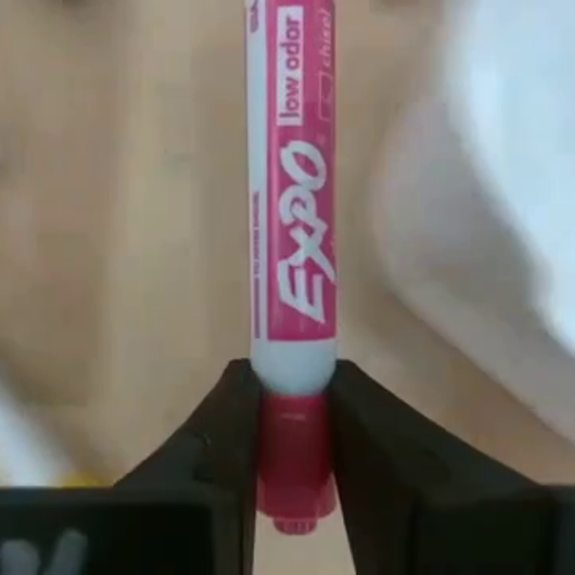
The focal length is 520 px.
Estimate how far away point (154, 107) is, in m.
0.13
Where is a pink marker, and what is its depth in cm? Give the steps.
Location: (293, 72)
Endpoints: (251, 266), (334, 266)
Span in pixels = 334 - 251 = 83 px
Physical span ≈ 1.5 cm
Distance from the camera = focal length × physical span / span in pixels = 520 × 1.5 / 83 = 9.4 cm
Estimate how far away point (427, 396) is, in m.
0.13
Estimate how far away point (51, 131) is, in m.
0.13
